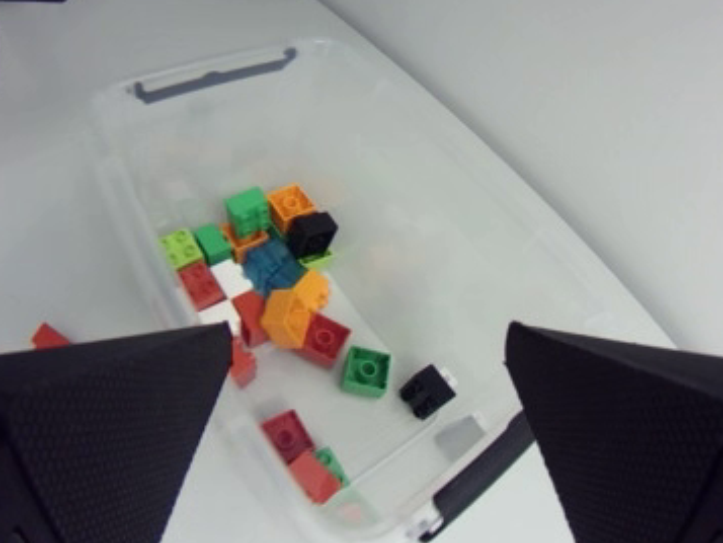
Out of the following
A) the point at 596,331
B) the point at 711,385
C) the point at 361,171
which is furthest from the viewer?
the point at 361,171

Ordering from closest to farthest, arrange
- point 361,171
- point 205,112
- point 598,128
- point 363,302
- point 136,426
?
point 136,426 < point 205,112 < point 361,171 < point 363,302 < point 598,128

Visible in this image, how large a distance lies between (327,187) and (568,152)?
1.004ft

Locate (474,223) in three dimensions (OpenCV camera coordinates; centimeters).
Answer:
(6.7, -2.8, 26.6)

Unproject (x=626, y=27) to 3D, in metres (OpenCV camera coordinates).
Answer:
(0.270, -0.240, 0.361)

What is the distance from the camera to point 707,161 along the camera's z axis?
35.4 centimetres

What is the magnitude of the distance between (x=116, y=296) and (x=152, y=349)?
0.322 meters

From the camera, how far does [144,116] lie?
0.852 feet

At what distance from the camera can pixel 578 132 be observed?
18.41 inches

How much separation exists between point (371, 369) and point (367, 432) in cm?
4.8

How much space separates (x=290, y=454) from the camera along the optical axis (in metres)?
0.289

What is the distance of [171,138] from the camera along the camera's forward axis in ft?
0.943

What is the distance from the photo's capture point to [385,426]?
0.338m

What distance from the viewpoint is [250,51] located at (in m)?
0.280

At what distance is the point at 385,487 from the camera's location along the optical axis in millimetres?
312

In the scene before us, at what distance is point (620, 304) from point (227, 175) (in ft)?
1.408

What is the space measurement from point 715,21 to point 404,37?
0.444m

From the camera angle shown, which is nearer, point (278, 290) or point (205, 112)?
point (205, 112)

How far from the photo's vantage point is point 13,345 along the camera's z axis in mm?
295

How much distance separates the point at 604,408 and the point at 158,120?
0.293 m

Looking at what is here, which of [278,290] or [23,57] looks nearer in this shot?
[278,290]

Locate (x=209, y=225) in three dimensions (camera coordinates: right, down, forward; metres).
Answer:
(-0.124, -0.035, 0.362)

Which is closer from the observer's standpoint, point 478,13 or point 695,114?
point 695,114
